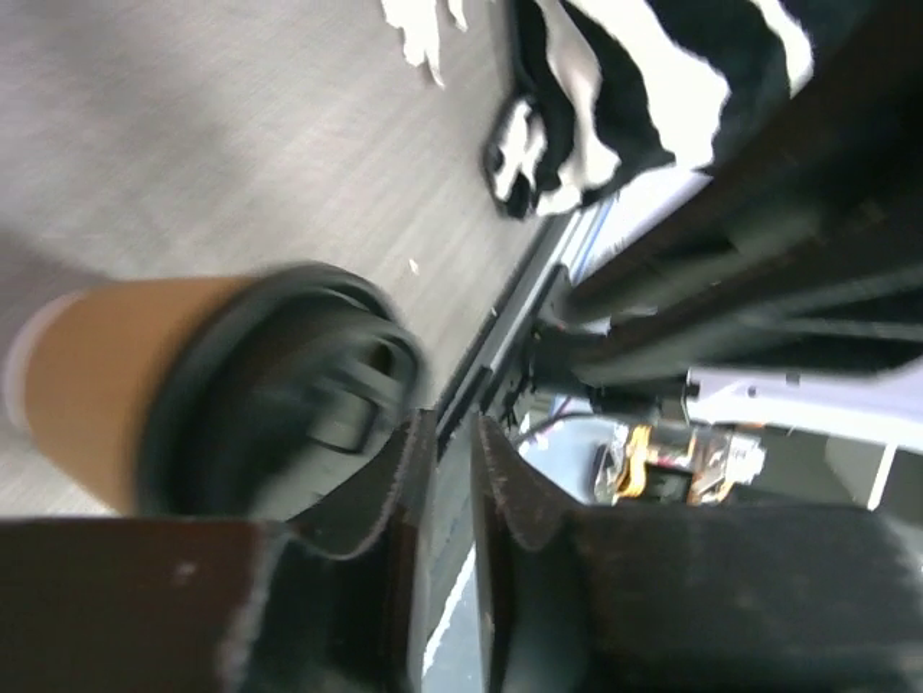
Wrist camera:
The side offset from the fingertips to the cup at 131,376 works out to 6.9 centimeters left.
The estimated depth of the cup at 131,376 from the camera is 12.3 centimeters.
